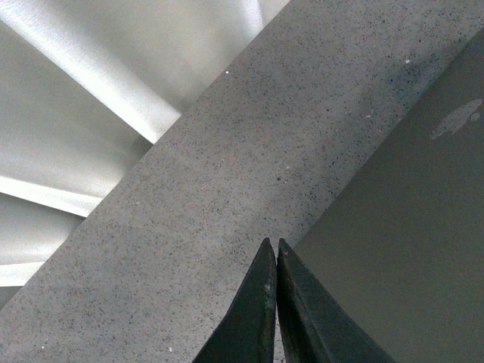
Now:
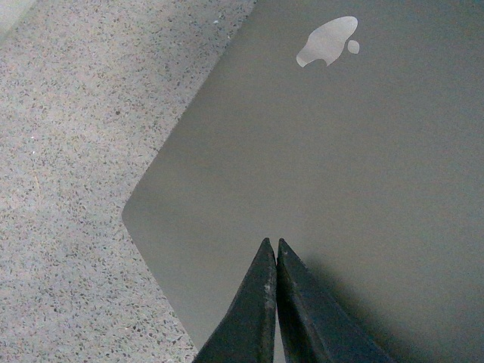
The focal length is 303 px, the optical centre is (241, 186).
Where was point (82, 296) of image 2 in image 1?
hidden
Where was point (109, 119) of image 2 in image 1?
[270, 182]
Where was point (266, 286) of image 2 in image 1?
on the gripper
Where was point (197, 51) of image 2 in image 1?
[350, 139]
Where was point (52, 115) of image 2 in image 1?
[222, 172]
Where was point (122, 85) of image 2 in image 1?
[284, 157]
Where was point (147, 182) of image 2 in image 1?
[304, 242]
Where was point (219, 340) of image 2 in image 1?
on the gripper
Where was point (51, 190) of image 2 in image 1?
[217, 232]
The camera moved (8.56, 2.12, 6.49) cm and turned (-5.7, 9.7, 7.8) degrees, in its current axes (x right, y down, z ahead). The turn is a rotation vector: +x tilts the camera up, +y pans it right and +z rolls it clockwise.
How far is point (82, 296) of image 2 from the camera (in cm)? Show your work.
Same point in image 1: hidden, so can't triangulate
Estimated depth ≈ 22.8 cm
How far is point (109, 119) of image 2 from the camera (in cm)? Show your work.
Same point in image 1: (270, 182)
Lens distortion: small
Corrected for the turn = (270, 182) rotated by (5.7, -9.7, -7.8) degrees = (216, 151)
Parallax in x = 216 - 109 = 107 px
Pixels from centre = 216 - 241 = -25 px
Depth = (focal length × move right - pixels from centre × move ahead) / parallax = (303 × 8.56 - (-25) × 6.49) / 107 = (2593.68 - (-162.25)) / 107 = 2755.93 / 107 = 25.8 cm
